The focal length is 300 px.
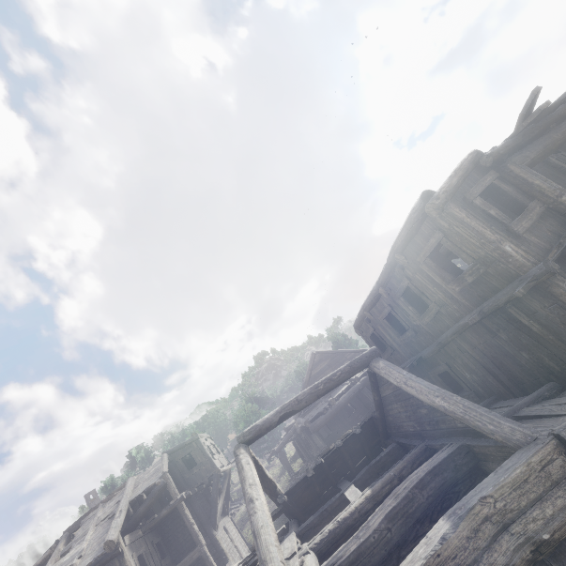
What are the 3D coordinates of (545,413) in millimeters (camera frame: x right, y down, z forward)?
(4976, 2480, 5696)

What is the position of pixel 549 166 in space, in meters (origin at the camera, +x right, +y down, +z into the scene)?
(9.44, -4.10, 10.82)

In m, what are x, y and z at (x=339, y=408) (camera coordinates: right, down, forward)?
(3.70, 8.30, 19.64)

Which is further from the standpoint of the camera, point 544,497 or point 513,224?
point 513,224

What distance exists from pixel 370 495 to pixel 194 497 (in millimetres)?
16597

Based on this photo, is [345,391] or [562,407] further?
[345,391]

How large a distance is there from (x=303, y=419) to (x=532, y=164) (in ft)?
58.6

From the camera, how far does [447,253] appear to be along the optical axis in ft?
44.7

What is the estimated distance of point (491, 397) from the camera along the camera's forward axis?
29.0ft

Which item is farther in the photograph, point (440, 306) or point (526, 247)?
point (440, 306)

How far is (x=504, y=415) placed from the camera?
6.52 meters

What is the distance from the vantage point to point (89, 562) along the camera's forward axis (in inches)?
543

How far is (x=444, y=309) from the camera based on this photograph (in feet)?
29.8

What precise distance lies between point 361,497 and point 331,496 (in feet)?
14.7

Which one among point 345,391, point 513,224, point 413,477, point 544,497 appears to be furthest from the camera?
point 345,391

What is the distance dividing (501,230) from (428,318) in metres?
3.75

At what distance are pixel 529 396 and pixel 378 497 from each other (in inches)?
172

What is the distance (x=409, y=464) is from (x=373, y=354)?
3023 mm

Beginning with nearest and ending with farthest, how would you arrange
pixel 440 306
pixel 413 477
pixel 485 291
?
1. pixel 413 477
2. pixel 485 291
3. pixel 440 306

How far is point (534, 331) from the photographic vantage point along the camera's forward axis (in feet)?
22.9

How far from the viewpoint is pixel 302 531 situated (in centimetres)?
906

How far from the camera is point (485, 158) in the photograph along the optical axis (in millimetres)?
7632

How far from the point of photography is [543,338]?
6.91 meters
